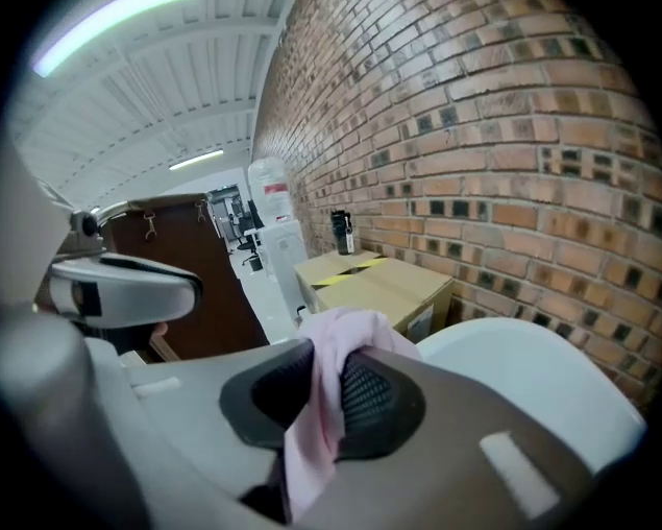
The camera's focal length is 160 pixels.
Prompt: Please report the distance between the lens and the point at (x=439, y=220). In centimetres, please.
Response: 50.6 cm

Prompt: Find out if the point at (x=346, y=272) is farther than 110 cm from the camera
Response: No

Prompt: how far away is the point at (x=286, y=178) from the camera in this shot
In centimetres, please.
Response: 127.7 cm

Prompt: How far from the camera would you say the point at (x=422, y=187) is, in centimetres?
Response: 51.5 cm

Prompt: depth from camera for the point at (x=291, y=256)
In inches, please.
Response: 50.2 in

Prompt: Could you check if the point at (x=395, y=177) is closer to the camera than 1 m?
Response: Yes

